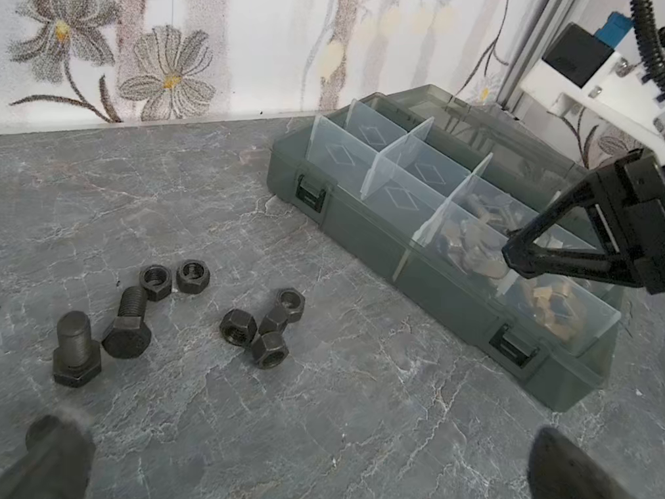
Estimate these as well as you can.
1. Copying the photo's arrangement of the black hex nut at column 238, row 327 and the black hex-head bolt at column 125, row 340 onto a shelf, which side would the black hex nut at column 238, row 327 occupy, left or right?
right
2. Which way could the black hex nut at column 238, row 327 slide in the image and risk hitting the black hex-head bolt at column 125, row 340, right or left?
left
